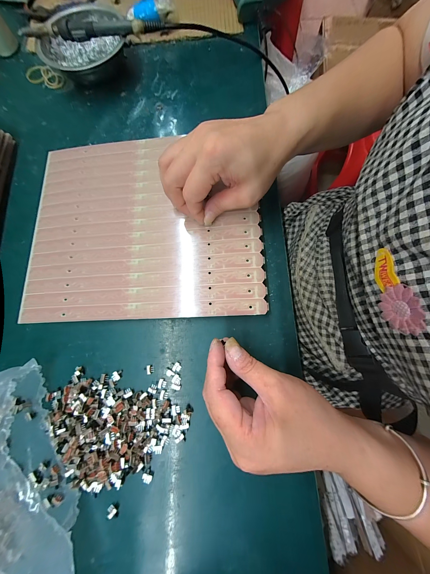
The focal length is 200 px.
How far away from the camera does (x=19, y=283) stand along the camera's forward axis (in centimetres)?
25.0

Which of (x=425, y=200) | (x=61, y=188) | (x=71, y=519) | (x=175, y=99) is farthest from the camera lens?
(x=175, y=99)

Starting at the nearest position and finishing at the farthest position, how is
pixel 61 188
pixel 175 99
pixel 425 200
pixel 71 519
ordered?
1. pixel 425 200
2. pixel 71 519
3. pixel 61 188
4. pixel 175 99

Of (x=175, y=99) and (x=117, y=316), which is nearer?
(x=117, y=316)

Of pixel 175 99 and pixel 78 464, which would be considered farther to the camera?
pixel 175 99

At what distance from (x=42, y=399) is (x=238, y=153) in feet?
1.004

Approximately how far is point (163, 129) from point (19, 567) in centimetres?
49.6

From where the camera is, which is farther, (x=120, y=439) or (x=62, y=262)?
(x=62, y=262)

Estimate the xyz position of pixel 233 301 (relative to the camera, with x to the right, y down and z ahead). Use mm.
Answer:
(20, 15, 218)

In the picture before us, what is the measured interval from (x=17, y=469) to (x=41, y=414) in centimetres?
5.4

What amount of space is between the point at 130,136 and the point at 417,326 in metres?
0.394

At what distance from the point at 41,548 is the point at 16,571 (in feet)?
0.090

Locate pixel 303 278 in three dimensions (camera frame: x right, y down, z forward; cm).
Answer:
(12.6, -1.3, 29.2)

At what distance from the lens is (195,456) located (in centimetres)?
20.2

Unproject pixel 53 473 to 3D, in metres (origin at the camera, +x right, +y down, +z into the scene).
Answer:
(-0.159, 0.183, 0.200)

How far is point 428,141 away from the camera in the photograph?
0.496 ft

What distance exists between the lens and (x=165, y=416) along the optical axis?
0.684 feet

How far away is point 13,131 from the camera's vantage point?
0.980 ft

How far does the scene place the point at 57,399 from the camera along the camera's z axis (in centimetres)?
21.5

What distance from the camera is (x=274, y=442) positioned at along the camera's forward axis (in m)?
0.134

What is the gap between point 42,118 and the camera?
30.3 cm

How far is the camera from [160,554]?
185 millimetres

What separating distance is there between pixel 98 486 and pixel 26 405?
11.1 centimetres
